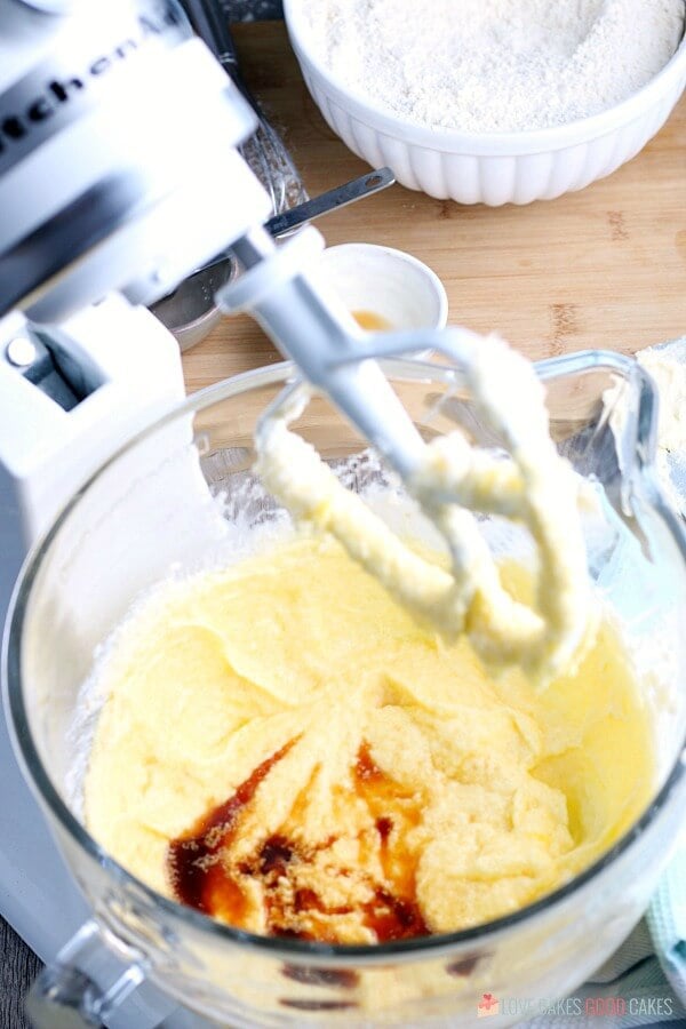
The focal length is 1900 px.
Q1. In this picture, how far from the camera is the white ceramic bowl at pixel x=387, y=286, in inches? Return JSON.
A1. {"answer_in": 35.2}

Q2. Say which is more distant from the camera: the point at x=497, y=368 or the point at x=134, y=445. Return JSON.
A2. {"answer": "point at x=134, y=445"}

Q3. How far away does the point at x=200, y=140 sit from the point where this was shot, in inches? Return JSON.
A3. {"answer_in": 22.1}

